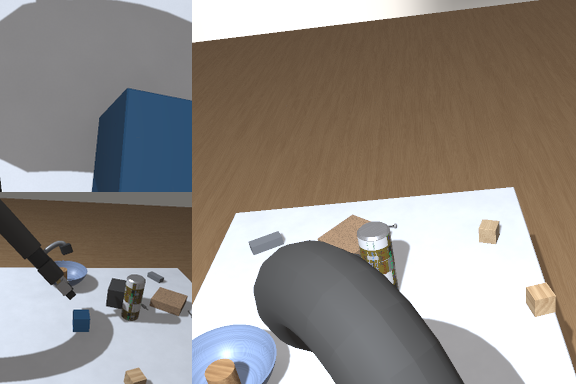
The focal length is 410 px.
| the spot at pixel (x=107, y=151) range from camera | 0.177 m. |
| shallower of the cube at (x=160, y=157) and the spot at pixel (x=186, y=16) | The cube at (x=160, y=157). |
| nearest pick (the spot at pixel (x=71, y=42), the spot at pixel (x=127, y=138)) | The spot at pixel (x=127, y=138). |
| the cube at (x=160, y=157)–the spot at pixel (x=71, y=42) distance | 0.085 m. |
